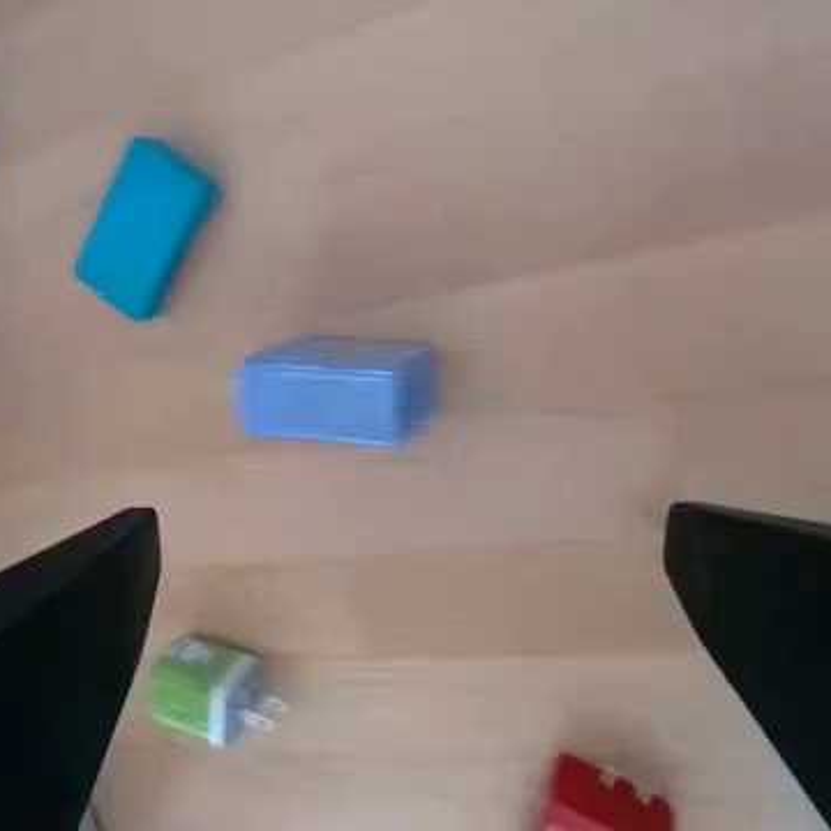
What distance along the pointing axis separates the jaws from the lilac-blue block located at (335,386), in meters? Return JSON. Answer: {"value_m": 0.127}
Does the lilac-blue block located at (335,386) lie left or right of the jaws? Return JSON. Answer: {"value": "left"}
